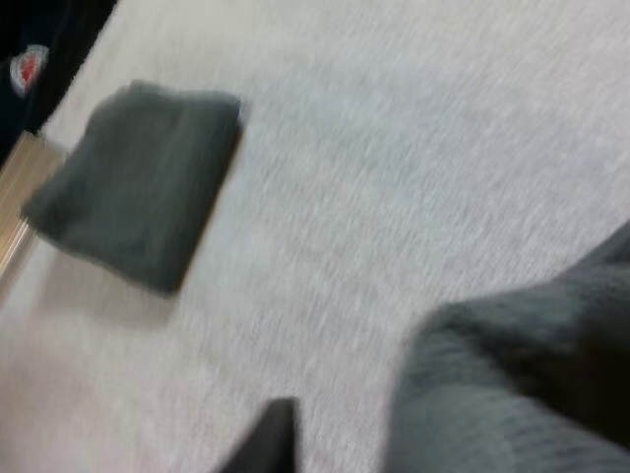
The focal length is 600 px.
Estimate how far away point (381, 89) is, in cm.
38.4
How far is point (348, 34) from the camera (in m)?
0.407
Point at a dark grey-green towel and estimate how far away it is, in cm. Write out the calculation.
Position in the image: (128, 202)
Edges: (95, 261), (167, 90)
Size in the image = sqrt((167 - 95)^2 + (261 - 90)^2) = 186 px
Actual size: about 13.1 cm
Depth = focal length * actual size / size in the image = 600 * 13.1 / 186 = 42.3 cm
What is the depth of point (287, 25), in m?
0.436
